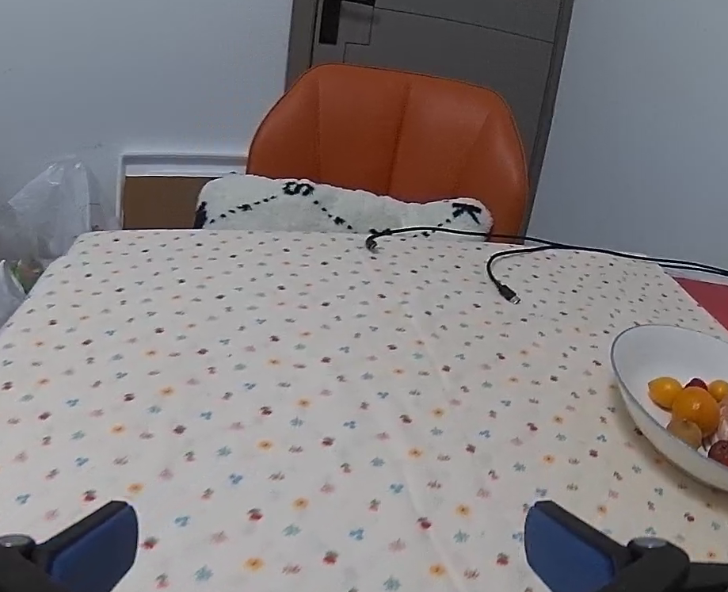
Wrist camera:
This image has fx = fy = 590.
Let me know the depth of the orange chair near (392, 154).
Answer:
About 104.0 centimetres
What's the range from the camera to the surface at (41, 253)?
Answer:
About 148.7 centimetres
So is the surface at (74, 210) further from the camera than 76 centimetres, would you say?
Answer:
Yes
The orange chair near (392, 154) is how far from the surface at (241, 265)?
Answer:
About 56.2 centimetres
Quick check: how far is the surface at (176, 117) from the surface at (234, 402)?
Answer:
About 153.5 centimetres
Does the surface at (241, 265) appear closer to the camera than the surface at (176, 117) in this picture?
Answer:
Yes
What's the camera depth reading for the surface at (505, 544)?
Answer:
About 28.5 centimetres
